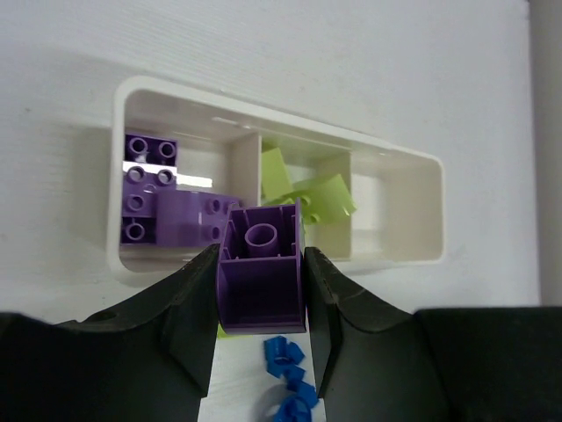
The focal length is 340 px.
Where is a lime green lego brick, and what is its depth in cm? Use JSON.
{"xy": [276, 184], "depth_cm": 23.4}
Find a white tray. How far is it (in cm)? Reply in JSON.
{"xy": [395, 182], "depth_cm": 35.3}
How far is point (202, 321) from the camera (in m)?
0.098
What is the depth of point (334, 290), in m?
0.094
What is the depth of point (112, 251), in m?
0.150
